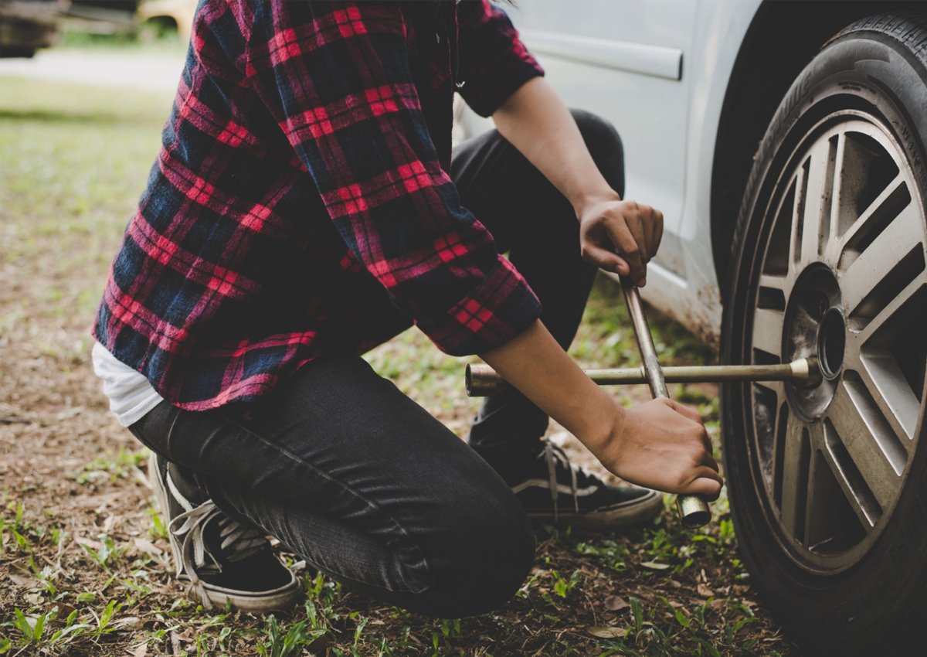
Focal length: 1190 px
### I want to know how far the sneaker at (219, 549) is from the camera. Report lengths in cm.
129.7

### What's the z-distance of the lug wrench at (658, 382) from the camera, in cm?
113.0

### Give me the depth of the shirt cuff at (486, 314). Report lengths in cm.
103.1

